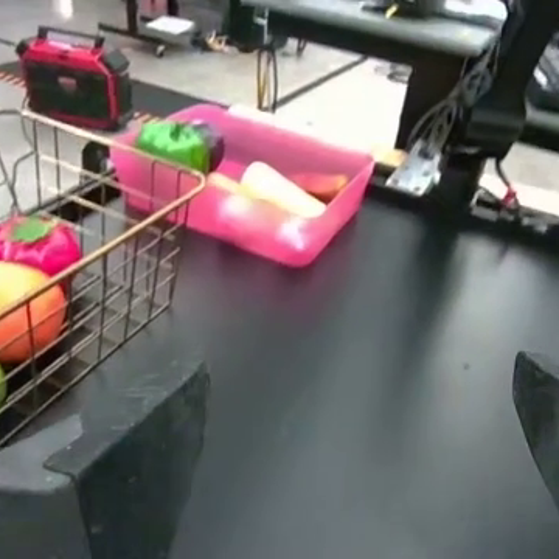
> Does a 37 mm opening suffice to grasp the green pepper seen at (x=168, y=140) across its width?
no
> How far from the camera would you say the green pepper seen at (x=168, y=140) is? Measure in millimetres.
about 542 mm
